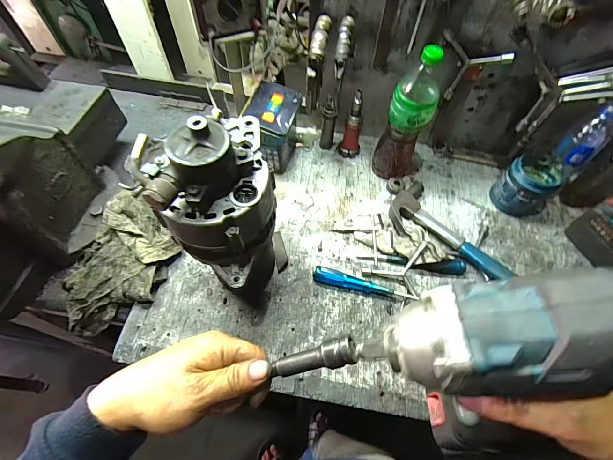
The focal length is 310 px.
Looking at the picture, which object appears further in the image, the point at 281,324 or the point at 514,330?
the point at 281,324

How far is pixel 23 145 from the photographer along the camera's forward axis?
468mm

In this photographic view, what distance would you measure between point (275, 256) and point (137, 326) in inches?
10.26

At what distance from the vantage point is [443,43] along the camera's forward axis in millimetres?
541

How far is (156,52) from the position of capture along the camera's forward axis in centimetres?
87.9

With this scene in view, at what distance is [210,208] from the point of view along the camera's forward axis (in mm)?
339

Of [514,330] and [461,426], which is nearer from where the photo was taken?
[514,330]

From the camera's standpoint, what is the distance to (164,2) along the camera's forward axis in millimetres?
1049

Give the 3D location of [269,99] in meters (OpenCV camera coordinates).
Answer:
(-0.074, -0.263, 0.628)

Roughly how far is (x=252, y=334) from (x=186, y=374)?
28.3 centimetres

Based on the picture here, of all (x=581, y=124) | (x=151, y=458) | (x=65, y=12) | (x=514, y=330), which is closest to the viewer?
(x=514, y=330)

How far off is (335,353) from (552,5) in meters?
0.60

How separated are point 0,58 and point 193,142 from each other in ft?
2.77

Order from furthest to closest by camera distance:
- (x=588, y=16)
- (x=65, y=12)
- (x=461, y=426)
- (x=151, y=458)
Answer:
(x=65, y=12) → (x=151, y=458) → (x=588, y=16) → (x=461, y=426)

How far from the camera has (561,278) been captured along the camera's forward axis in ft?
0.54

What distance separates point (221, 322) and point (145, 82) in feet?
2.28

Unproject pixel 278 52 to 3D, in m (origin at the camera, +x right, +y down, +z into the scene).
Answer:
(-0.095, -0.595, 1.049)

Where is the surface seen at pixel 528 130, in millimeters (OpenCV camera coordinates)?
(413, -184, 580)

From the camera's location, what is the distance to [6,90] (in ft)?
2.83

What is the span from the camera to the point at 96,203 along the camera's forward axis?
24.82 inches

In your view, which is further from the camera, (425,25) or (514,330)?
(425,25)

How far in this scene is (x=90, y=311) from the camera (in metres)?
0.54

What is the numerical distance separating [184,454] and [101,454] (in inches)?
45.49
